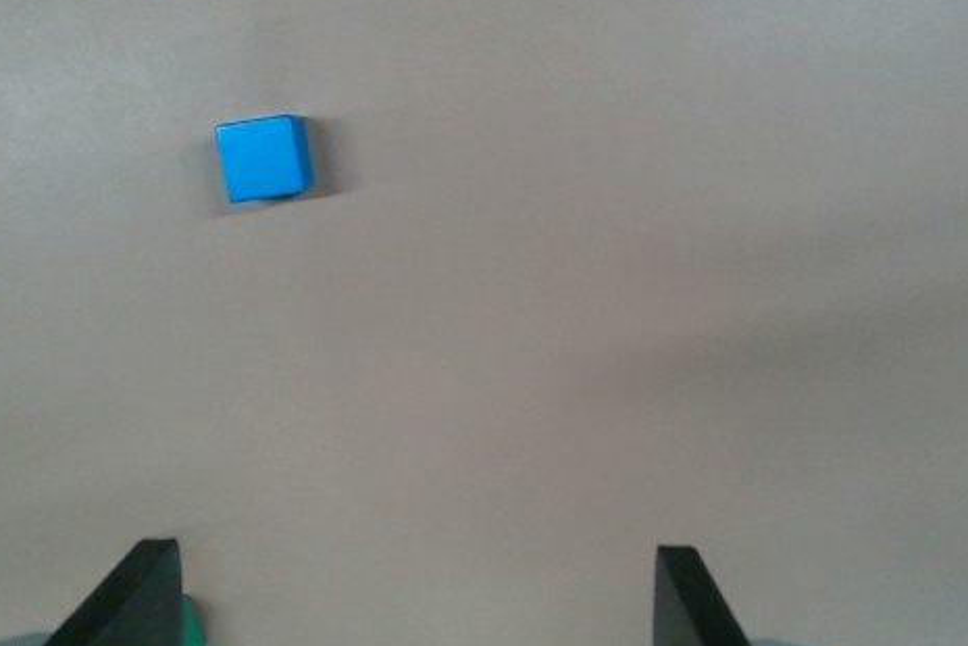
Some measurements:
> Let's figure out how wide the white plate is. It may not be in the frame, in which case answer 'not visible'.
not visible
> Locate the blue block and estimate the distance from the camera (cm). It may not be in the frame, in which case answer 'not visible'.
x=263, y=161, 50.6 centimeters
